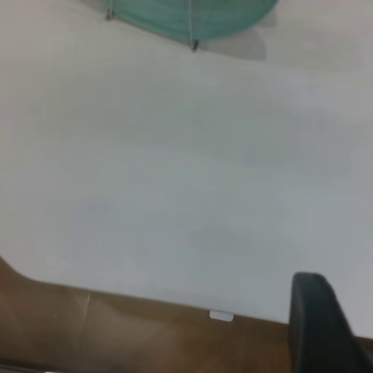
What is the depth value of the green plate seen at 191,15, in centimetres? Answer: 44.2 cm
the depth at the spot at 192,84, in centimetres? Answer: 43.4 cm
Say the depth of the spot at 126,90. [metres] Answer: 0.427 m
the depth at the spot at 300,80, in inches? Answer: 17.5 in
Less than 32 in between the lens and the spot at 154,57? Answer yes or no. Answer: yes
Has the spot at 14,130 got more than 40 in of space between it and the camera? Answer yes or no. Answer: no
